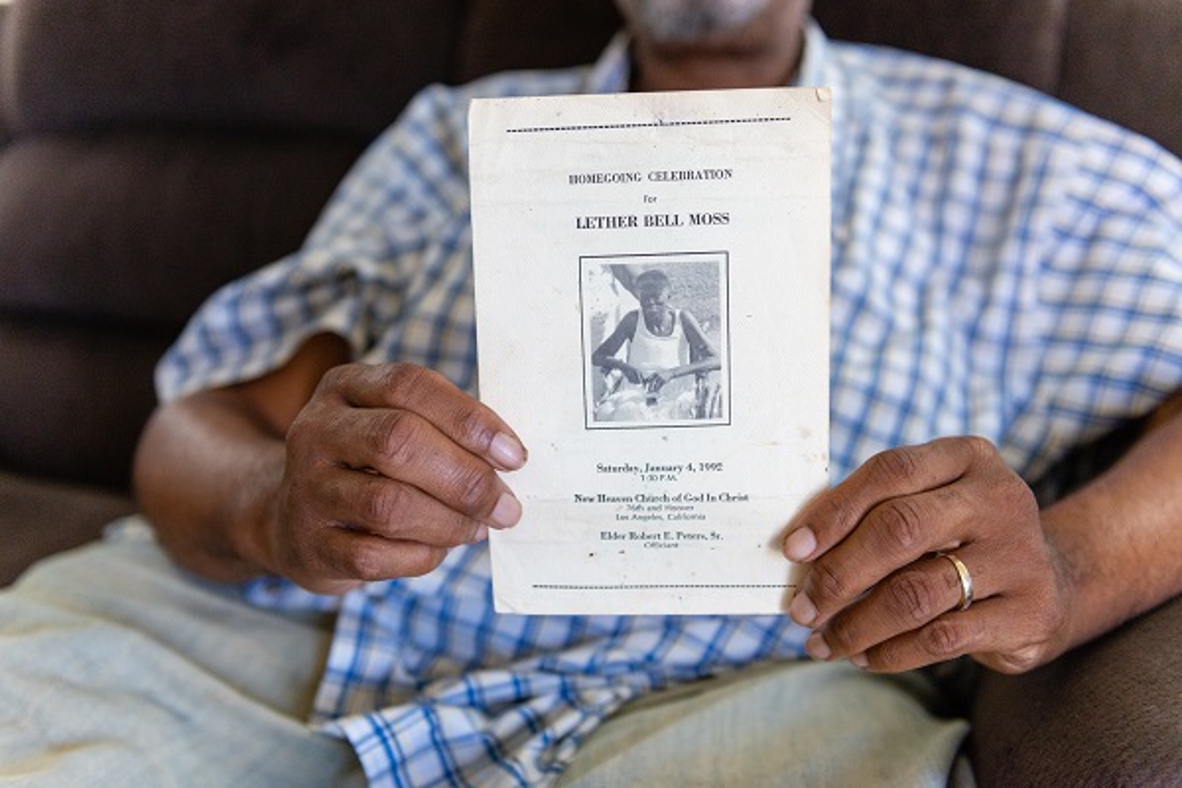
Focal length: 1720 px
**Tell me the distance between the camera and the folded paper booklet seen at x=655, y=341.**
The estimated depth of the folded paper booklet seen at x=655, y=341 from the camera is 0.701m.

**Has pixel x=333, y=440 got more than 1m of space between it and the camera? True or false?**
False

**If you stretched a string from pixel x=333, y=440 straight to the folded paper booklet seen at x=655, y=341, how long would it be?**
The straight-line distance between pixel x=333, y=440 and the folded paper booklet seen at x=655, y=341 is 0.142m.

